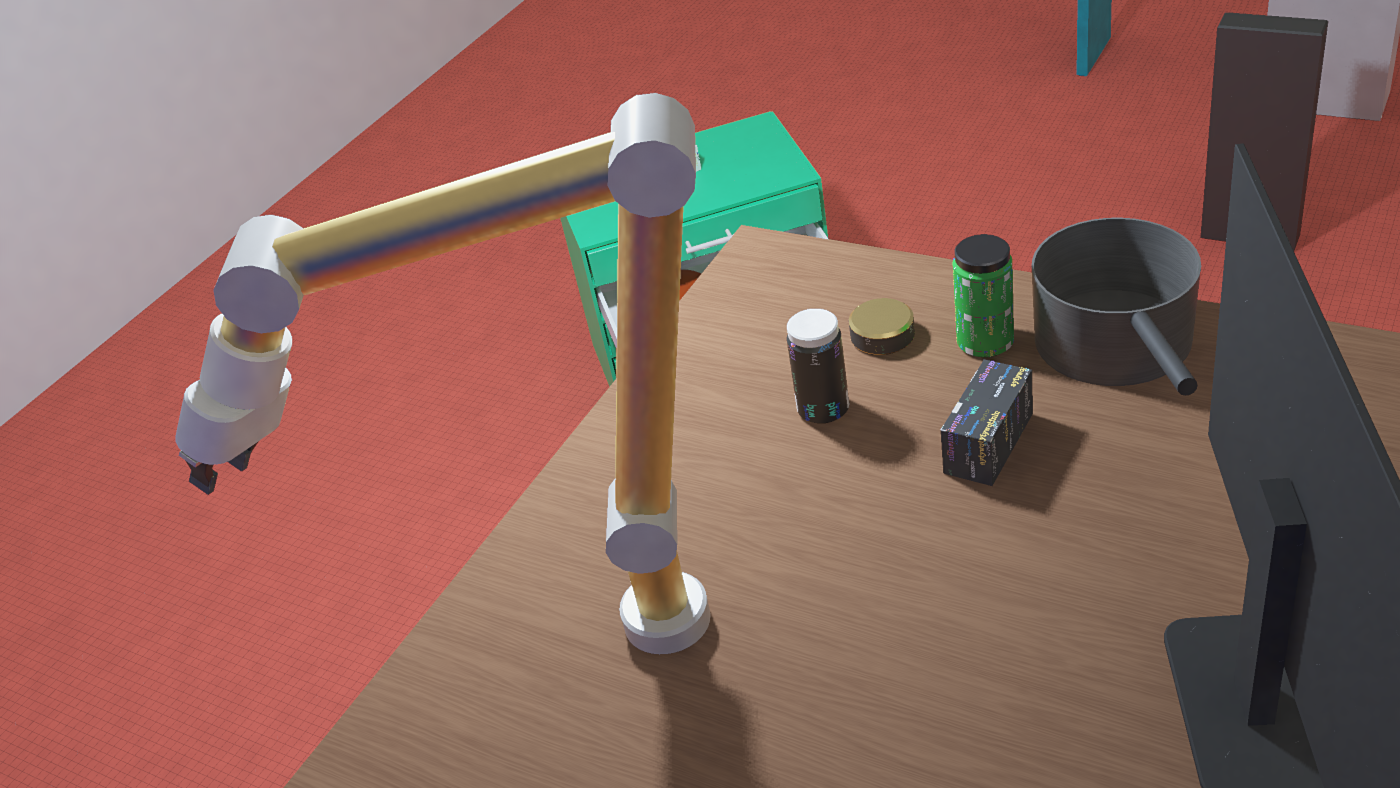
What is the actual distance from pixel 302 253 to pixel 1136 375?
1.02 meters

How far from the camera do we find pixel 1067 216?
3.54 m

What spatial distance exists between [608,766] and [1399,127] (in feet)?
9.89

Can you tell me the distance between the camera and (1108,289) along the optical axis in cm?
190.9

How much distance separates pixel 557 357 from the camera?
342.1 cm

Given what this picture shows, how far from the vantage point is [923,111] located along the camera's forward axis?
158.49 inches

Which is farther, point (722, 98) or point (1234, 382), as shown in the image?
point (722, 98)

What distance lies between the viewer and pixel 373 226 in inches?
48.80

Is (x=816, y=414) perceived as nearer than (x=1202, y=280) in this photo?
Yes

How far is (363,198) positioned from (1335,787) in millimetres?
3425

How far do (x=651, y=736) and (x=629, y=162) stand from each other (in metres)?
0.62

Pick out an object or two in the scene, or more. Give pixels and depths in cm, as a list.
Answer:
- jar [817, 366]: 173.6 cm
- box [987, 422]: 165.4 cm

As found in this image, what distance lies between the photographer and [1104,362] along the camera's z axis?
1.75m

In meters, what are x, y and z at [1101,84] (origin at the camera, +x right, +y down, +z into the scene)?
(1.108, -0.854, 3.988)

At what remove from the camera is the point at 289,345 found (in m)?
1.34

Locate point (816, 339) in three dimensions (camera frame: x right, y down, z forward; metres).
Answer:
(0.138, -0.065, 1.714)

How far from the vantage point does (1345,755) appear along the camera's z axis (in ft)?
3.76
